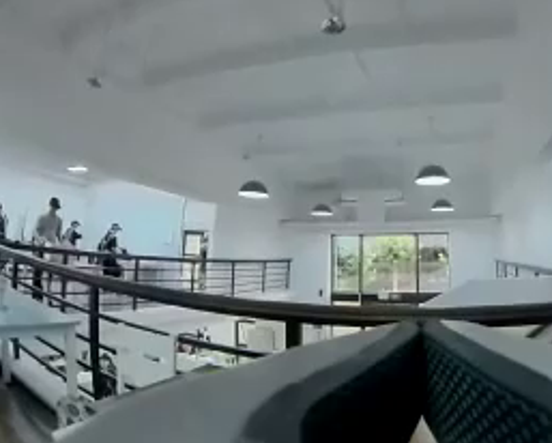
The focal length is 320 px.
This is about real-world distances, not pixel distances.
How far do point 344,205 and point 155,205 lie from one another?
171.66 inches

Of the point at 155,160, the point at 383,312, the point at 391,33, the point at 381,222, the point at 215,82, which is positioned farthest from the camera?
the point at 381,222

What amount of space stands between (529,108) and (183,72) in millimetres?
4773

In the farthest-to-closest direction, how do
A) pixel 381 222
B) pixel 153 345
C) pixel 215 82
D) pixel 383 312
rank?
pixel 381 222
pixel 215 82
pixel 153 345
pixel 383 312

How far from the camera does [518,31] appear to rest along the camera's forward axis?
2.525 metres

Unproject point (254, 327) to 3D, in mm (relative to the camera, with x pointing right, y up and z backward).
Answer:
(-747, -3232, -10422)

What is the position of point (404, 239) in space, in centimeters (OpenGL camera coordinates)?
(294.0, -49.4, -726.1)

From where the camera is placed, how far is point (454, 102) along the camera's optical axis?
4.213 m

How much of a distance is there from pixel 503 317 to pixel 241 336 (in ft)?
35.758

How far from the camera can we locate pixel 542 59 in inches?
77.08

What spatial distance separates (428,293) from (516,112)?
489.0 centimetres

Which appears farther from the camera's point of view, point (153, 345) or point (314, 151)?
point (314, 151)

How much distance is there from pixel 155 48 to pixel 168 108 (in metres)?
1.828

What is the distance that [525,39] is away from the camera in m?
2.355

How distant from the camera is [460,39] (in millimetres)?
2898

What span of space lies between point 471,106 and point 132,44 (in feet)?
16.931

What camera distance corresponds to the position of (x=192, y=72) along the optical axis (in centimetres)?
475.6

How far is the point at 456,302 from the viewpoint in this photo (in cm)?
246.3

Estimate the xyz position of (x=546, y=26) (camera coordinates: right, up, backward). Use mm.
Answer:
(2142, 1642, -1740)

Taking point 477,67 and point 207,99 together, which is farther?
point 207,99

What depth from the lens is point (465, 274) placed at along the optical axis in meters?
6.477

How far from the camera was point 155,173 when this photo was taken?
20.144 ft

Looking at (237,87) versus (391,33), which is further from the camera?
(237,87)
